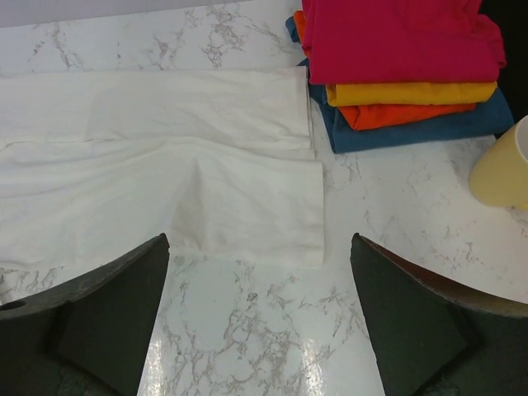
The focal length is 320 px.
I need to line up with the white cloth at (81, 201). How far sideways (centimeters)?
That's 22.7cm to the left.
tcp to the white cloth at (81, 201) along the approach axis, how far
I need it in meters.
0.182m more.
